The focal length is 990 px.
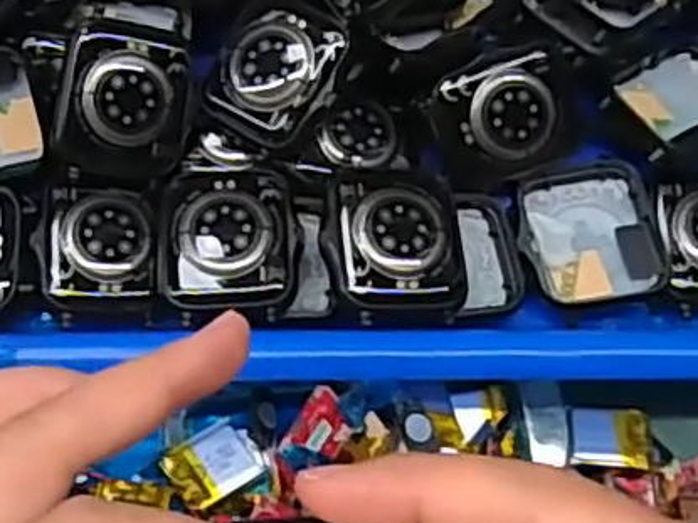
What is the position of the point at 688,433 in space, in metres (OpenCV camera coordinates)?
(0.096, 0.047, 0.301)

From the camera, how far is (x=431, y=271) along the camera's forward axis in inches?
10.44

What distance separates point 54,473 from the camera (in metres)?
0.176

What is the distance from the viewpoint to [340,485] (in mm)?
181

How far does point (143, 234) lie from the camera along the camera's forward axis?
0.267m

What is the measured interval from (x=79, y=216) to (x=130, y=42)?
0.160ft

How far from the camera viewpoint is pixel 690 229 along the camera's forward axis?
0.292 metres

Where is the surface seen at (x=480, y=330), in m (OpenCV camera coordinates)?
(0.035, 0.018, 0.280)

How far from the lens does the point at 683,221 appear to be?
0.292 metres

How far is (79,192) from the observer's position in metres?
0.266

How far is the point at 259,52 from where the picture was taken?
267mm

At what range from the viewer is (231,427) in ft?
0.875

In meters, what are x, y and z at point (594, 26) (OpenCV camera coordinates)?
(0.072, -0.071, 0.295)
